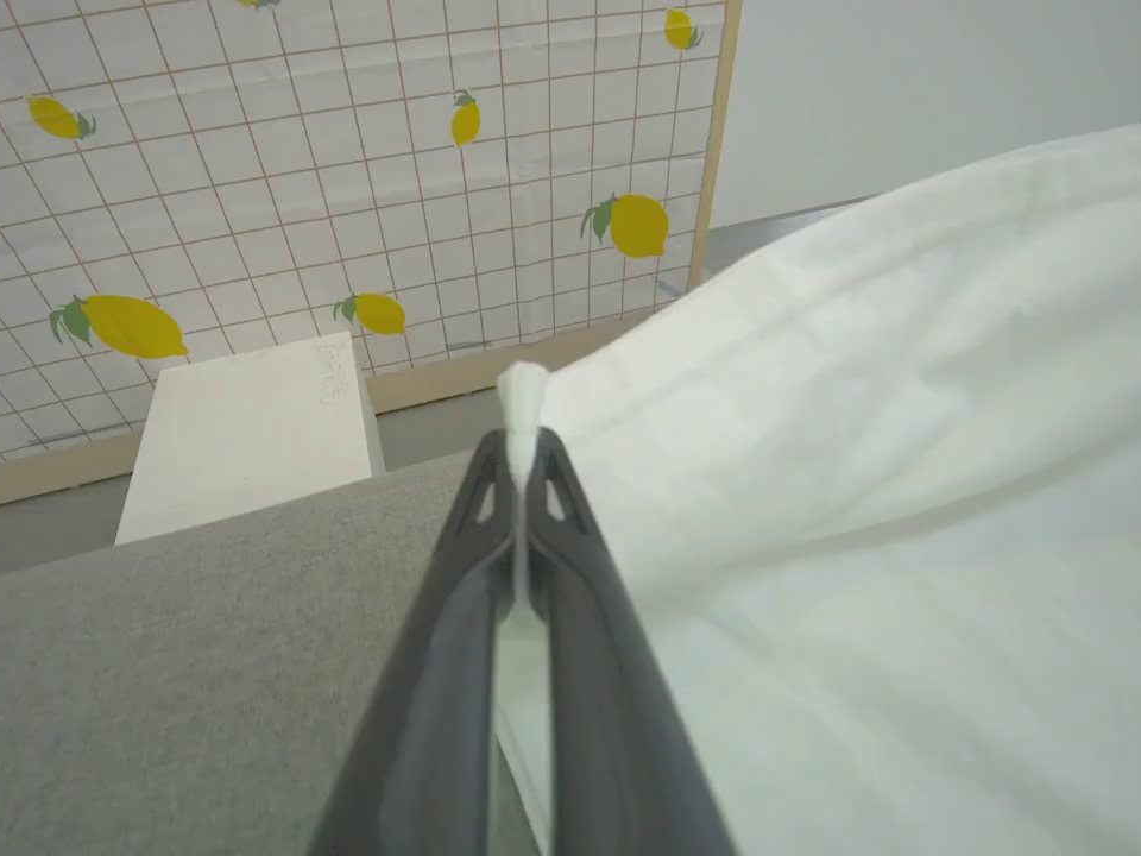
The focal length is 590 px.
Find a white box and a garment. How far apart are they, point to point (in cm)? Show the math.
White box: at (252, 433), depth: about 59.6 cm
Garment: at (930, 474), depth: about 17.5 cm
Gap across the image: about 37.8 cm
Depth gap = 59.6 - 17.5 = 42.1 cm
Straight-line distance = sqrt(gap across the image^2 + depth gap^2) = sqrt(37.8^2 + 42.1^2) = 56.6 cm
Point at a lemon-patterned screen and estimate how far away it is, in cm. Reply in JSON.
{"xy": [216, 180], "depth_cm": 57.3}
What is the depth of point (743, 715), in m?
0.150
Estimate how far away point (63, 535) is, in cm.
70.4
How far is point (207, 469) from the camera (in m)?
0.561
